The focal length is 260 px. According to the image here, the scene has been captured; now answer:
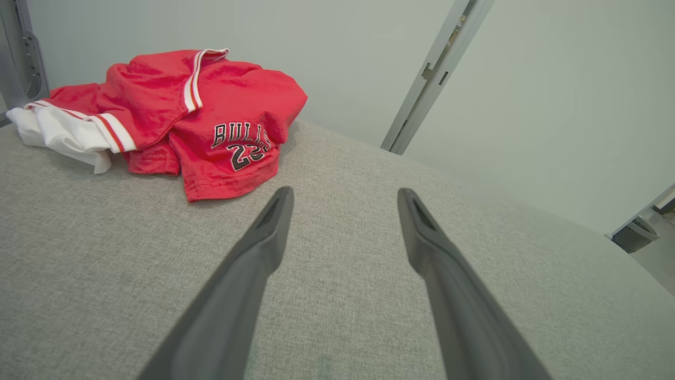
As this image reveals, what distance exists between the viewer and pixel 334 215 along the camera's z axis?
268mm

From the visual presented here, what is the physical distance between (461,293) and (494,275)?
27.3 centimetres

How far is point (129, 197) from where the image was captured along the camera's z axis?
0.206 metres

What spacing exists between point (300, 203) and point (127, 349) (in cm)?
16.7

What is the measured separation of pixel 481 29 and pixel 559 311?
1.974 feet

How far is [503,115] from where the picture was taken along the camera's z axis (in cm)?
70.6

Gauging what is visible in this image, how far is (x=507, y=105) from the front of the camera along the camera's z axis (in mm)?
691

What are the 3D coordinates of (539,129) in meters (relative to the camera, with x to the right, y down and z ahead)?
(0.582, -0.149, 0.723)

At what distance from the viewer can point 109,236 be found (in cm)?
17.8

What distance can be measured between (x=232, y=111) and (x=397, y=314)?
0.790 ft

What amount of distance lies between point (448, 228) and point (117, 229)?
13.03 inches

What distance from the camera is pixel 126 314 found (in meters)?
0.149

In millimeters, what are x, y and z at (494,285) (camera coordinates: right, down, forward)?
(168, 112, 270)

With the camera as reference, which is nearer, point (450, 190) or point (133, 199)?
point (133, 199)

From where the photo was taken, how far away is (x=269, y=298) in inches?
7.23

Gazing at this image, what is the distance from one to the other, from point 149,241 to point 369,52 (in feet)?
2.002

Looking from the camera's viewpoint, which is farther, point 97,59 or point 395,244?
point 97,59

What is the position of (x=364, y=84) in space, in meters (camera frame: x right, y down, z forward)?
(0.070, -0.254, 0.670)

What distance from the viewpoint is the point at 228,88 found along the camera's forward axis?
29.5 centimetres

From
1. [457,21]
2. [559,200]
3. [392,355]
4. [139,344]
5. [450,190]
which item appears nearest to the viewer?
[139,344]

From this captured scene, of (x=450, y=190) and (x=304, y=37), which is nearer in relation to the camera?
(x=450, y=190)

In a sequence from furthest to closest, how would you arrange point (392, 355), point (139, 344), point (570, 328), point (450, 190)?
point (450, 190) > point (570, 328) > point (392, 355) > point (139, 344)

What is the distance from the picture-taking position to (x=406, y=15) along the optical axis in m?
0.578
